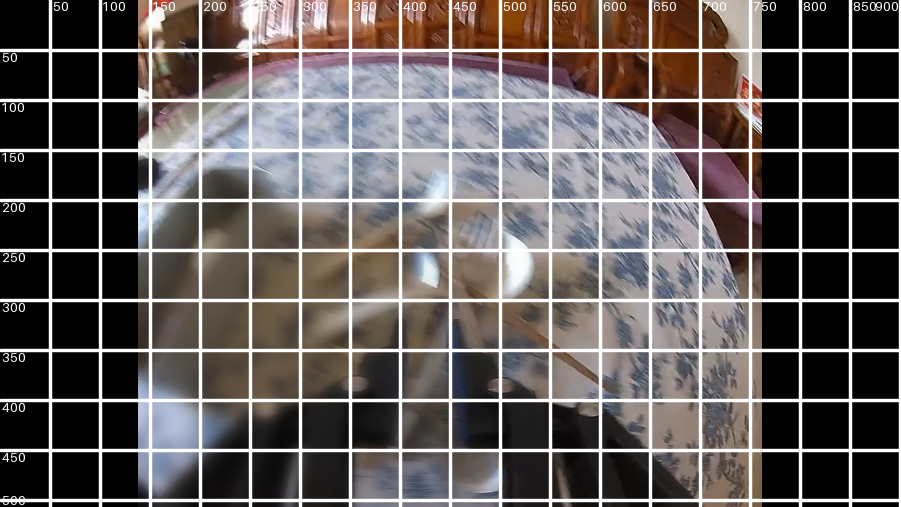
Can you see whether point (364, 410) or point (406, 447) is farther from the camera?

point (406, 447)

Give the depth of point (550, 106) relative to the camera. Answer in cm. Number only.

44.9

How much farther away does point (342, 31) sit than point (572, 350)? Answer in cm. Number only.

82.1

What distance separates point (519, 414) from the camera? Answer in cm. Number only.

6.7

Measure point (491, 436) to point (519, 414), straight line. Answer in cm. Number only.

0.9

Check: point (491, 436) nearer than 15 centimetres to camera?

Yep

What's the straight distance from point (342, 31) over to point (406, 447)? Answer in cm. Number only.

152.6

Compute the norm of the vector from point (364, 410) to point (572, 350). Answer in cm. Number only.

16.9

